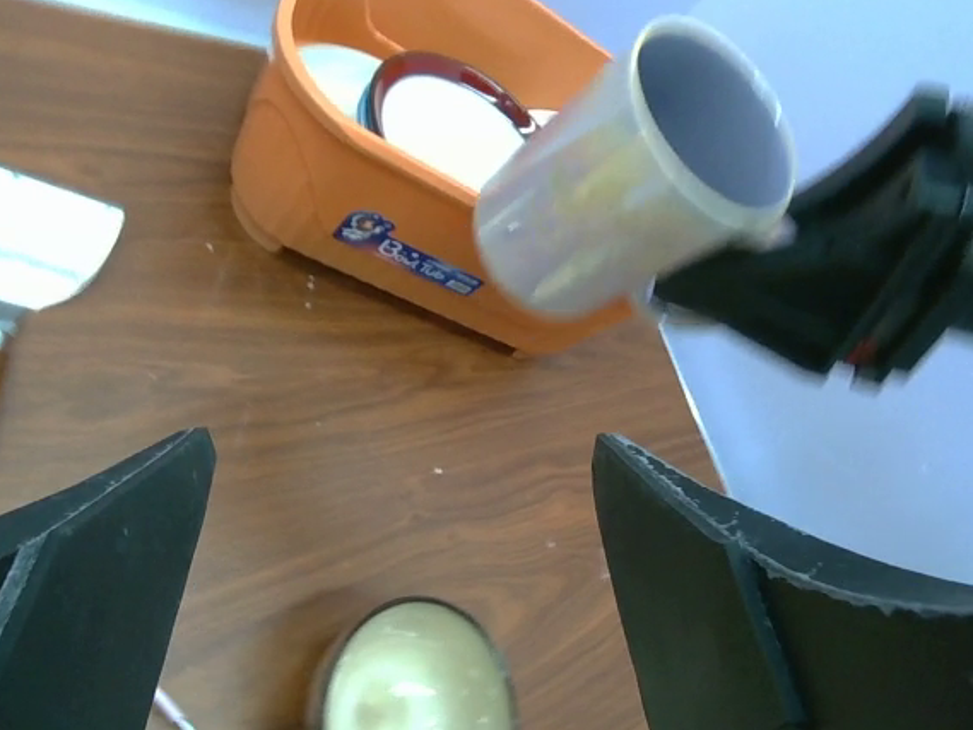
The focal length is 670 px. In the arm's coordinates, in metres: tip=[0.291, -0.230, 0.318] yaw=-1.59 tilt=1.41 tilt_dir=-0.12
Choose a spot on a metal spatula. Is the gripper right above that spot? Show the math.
Metal spatula: pixel (33, 241)
Where the gripper would land: (128, 624)
Gap right in the image: about -0.108 m
Gap up in the image: about 0.209 m
Image right, in the arm's axes = (cos(yaw), sin(yaw)) = (cos(-1.59), sin(-1.59)) = (-0.019, -1.000)
Image up, in the arm's axes = (-sin(yaw), cos(yaw)) = (1.000, -0.019)
Move = gap right * image right + gap up * image up = -0.108 * (-0.019, -1.000) + 0.209 * (1.000, -0.019) = (0.211, 0.104) m
New position = tip + move = (0.291, -0.230) + (0.211, 0.104) = (0.502, -0.126) m
Length of the move = sqrt(0.211^2 + 0.104^2) = 0.235 m
Lined up (within 0.02 m)? 0.235 >= 0.02, so no
